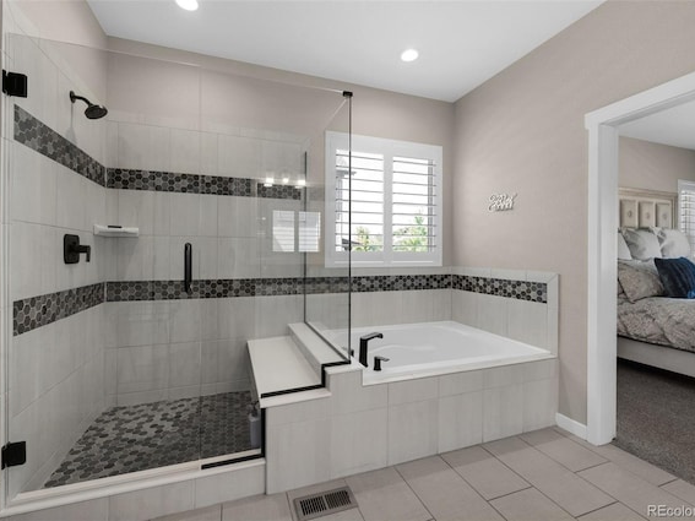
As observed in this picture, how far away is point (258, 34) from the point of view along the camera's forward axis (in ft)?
7.58

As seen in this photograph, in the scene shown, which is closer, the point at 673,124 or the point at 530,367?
the point at 530,367

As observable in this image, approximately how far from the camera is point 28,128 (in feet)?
4.60

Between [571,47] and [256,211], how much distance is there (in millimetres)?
2350

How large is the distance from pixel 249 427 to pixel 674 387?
3648 mm

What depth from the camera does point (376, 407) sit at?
6.05 ft

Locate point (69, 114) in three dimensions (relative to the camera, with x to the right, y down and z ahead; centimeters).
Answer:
(-147, -77, 169)

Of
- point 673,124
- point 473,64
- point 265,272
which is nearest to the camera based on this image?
point 265,272

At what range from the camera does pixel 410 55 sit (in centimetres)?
255

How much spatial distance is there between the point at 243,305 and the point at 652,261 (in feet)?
14.9

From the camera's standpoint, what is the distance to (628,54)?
6.37ft

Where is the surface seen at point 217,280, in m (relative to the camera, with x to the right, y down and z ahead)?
(-0.81, 0.12, 2.02)

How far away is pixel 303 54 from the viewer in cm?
255

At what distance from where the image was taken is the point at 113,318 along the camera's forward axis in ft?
6.39

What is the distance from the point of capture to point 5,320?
50.3 inches

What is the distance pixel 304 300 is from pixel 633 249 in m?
4.01

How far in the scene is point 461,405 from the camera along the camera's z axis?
204 centimetres

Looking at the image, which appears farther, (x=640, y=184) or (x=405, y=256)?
(x=640, y=184)

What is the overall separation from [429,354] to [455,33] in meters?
2.45

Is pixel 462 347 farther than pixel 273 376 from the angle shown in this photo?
Yes

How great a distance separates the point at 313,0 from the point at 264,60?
31.0 inches

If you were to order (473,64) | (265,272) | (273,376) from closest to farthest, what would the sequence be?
(273,376) < (265,272) < (473,64)

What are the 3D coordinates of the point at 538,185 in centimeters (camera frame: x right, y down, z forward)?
(140, -55, 248)
